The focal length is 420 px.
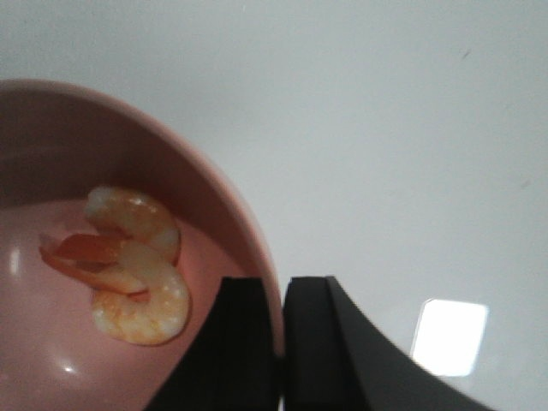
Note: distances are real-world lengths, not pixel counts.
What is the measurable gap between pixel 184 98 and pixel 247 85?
3.8 centimetres

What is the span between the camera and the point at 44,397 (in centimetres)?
15.5

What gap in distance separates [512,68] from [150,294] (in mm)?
291

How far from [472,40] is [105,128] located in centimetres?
25.9

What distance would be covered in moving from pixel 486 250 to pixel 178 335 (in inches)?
9.53

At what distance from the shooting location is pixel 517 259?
12.59 inches

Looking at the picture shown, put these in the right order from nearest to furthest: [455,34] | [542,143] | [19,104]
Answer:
[19,104], [455,34], [542,143]

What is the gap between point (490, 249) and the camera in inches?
12.29

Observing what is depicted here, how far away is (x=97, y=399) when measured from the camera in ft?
0.52

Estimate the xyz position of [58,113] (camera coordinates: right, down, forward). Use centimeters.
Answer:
(-6.9, -2.7, 13.8)

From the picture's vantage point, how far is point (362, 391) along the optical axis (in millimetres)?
67

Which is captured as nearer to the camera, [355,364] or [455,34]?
[355,364]

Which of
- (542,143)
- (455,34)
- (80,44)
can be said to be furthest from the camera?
(542,143)

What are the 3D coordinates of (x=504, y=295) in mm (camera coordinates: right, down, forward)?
(175, 75, 319)

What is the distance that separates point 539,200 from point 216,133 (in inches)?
9.85

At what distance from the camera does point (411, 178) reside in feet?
0.96

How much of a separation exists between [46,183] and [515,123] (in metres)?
0.31

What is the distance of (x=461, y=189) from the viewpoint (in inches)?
11.96

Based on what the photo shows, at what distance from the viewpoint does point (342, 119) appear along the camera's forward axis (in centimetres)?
27.2

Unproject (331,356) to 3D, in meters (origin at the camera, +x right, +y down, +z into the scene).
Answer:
(0.012, 0.031, 0.082)

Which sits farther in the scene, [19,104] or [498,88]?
[498,88]

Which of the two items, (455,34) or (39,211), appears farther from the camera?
(455,34)

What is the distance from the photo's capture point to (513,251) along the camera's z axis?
0.32m
